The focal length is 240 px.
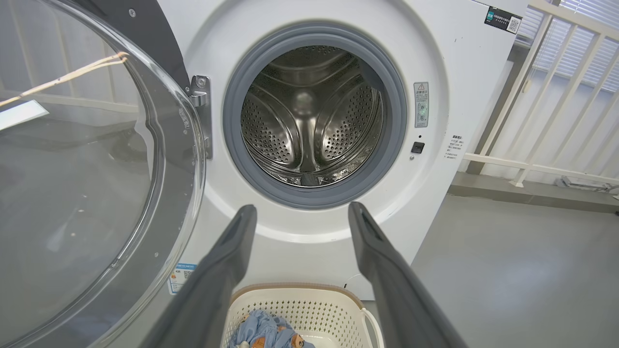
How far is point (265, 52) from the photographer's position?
35.0 centimetres

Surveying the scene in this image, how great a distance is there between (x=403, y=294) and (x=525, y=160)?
5.556 ft

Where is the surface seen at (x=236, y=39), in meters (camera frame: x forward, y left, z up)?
(0.341, 0.101, 0.180)

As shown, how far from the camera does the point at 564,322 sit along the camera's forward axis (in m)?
0.657

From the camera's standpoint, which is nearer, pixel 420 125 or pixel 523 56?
pixel 420 125

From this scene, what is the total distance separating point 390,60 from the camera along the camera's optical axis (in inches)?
14.89

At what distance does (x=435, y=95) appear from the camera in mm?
405

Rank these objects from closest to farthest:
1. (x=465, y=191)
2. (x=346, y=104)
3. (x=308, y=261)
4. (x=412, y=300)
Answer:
1. (x=412, y=300)
2. (x=308, y=261)
3. (x=346, y=104)
4. (x=465, y=191)

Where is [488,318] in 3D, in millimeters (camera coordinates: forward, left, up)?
(645, -501, -421)

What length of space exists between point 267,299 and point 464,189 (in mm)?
1268

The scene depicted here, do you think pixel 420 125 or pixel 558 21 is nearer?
pixel 420 125

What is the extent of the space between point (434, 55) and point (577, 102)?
1383mm

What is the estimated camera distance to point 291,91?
2.274 feet

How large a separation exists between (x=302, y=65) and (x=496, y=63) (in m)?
0.410

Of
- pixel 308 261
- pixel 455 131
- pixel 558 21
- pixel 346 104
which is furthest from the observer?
pixel 558 21

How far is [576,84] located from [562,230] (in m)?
0.703

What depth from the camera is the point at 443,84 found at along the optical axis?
0.390 meters

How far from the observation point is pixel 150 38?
0.772 ft

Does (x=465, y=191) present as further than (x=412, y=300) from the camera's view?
Yes

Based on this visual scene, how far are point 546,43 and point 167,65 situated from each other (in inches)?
58.90

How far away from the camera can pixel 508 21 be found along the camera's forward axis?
13.64 inches

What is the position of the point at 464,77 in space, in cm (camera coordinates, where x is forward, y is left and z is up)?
(38.0, -25.1, 14.3)

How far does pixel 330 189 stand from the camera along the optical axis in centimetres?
50.6
